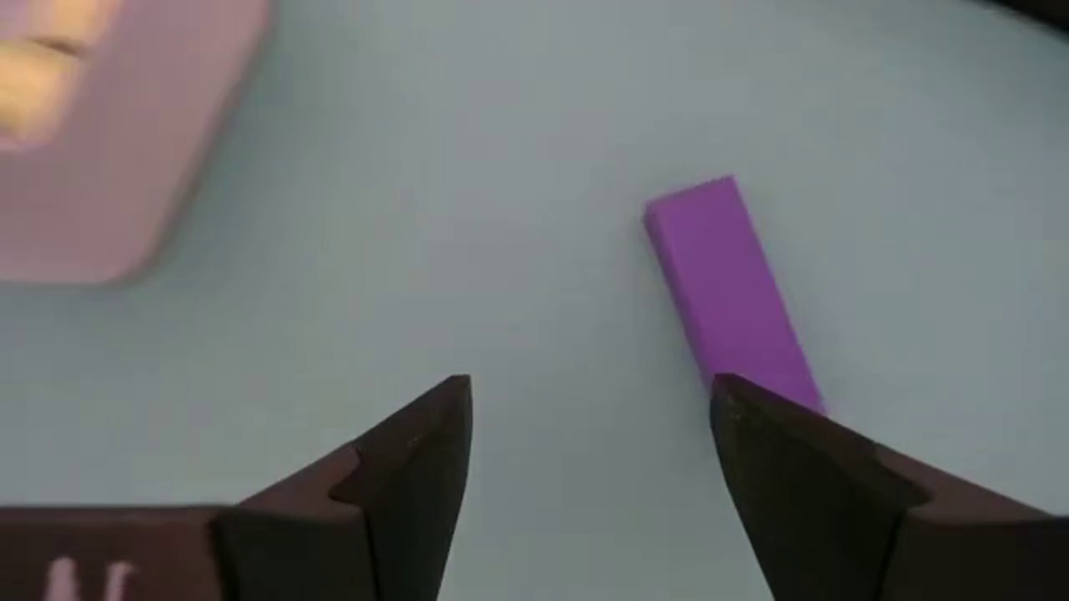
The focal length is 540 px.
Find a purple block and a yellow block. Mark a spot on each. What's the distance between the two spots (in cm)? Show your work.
Purple block: at (729, 303), depth ≈ 14.1 cm
Yellow block: at (39, 67), depth ≈ 15.4 cm
Gap in the image plane ≈ 20.5 cm
Depth gap = 15.4 - 14.1 = 1.3 cm
Distance = sqrt(gap in the image plane^2 + depth gap^2) = sqrt(20.5^2 + 1.3^2) = 20.5 cm
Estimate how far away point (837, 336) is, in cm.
14.6
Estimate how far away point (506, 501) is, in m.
0.151
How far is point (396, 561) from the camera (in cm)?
6.6
